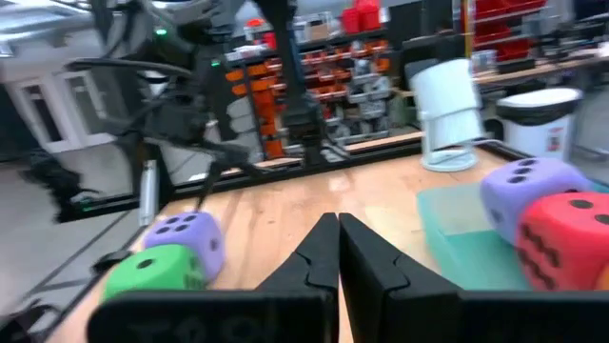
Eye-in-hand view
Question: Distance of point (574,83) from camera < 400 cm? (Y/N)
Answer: Y

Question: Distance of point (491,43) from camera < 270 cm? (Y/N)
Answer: N

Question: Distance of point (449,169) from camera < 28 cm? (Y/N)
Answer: N

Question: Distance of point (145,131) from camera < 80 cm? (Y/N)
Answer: Y

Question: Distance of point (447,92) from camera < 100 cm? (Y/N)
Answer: Y

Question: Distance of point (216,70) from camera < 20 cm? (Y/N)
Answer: N

